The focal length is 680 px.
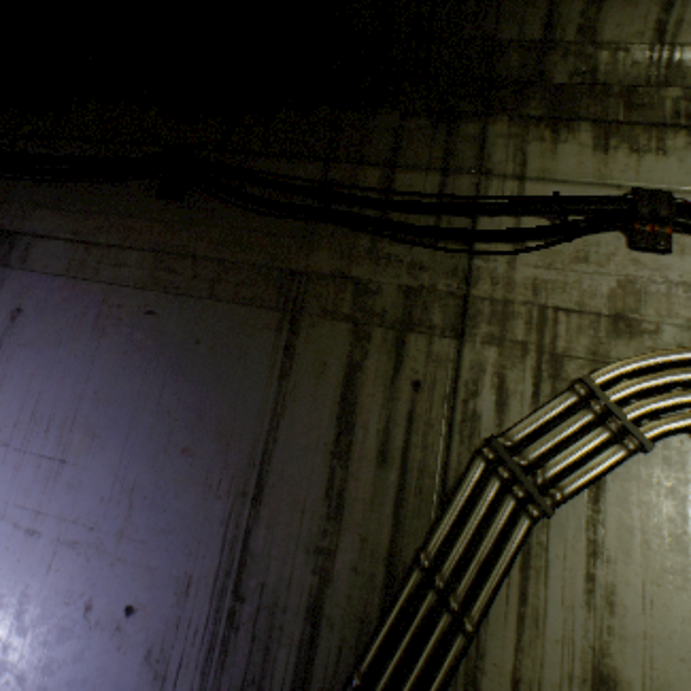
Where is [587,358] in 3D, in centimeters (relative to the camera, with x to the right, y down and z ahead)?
(128, 3, 414)

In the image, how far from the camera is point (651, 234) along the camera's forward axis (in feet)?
13.9

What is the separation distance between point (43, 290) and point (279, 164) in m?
1.90

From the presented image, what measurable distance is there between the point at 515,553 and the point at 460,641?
0.50 m

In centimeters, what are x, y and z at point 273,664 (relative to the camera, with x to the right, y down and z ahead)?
(-42, 161, 383)

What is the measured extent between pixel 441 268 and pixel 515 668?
2078 mm

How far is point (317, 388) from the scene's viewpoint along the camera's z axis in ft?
13.8

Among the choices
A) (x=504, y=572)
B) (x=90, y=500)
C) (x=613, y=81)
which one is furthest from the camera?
(x=613, y=81)

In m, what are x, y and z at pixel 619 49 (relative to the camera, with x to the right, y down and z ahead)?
(1.75, -1.94, 4.58)

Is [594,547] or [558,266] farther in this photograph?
[558,266]

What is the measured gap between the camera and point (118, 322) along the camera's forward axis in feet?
14.5

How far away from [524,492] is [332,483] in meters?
0.98

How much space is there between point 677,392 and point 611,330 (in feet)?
1.41

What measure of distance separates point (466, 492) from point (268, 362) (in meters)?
1.30

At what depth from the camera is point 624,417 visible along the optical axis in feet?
13.0

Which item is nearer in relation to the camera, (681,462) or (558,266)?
(681,462)

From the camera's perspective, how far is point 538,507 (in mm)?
3874

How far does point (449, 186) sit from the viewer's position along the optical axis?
4.49 m

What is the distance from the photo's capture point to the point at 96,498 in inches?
162

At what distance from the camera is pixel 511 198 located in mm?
4392

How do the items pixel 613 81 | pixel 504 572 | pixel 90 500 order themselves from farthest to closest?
pixel 613 81 > pixel 90 500 > pixel 504 572

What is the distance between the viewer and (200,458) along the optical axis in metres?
4.13

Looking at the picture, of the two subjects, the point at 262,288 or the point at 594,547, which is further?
the point at 262,288
